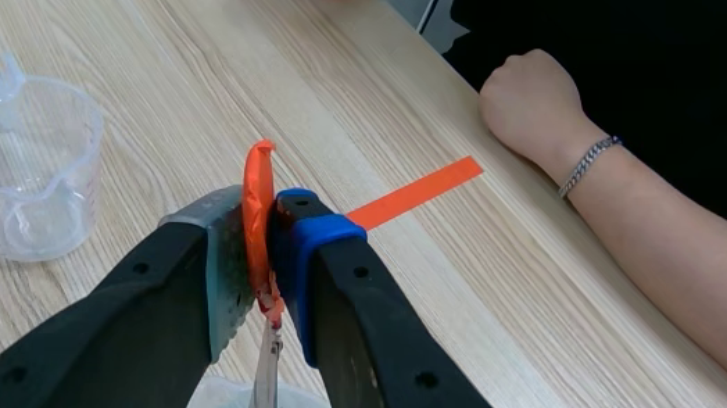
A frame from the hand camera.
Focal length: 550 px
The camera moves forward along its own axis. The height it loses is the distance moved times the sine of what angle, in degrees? 54
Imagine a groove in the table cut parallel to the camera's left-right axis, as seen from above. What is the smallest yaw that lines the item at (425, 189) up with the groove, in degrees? 36
